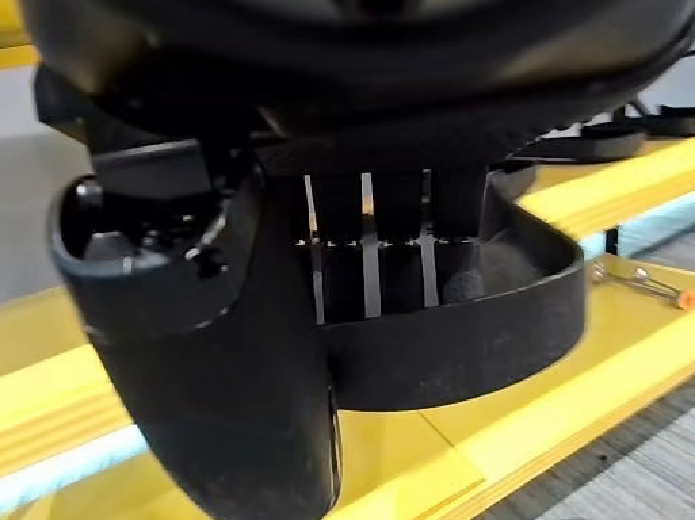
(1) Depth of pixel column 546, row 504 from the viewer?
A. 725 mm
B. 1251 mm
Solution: A.
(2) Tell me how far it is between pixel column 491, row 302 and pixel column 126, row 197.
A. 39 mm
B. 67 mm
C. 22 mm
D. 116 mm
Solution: B.
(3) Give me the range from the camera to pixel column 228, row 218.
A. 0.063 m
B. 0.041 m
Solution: A.
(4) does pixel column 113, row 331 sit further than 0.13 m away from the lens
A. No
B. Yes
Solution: A.
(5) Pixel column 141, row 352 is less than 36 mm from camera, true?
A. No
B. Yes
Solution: A.
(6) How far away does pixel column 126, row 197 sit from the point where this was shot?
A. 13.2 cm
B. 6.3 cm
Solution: B.
